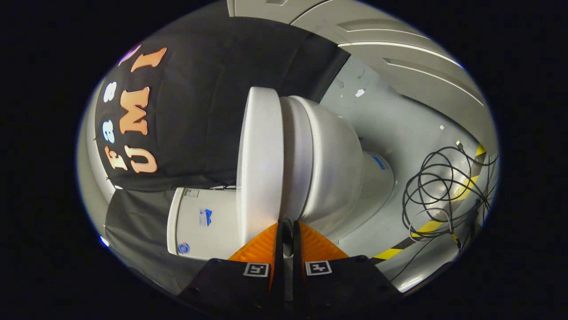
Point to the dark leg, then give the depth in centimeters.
no dark leg in view
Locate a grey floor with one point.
column 390, row 120
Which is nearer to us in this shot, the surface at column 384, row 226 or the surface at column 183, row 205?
the surface at column 384, row 226
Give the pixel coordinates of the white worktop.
no white worktop in view
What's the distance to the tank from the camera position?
about 41.2 cm
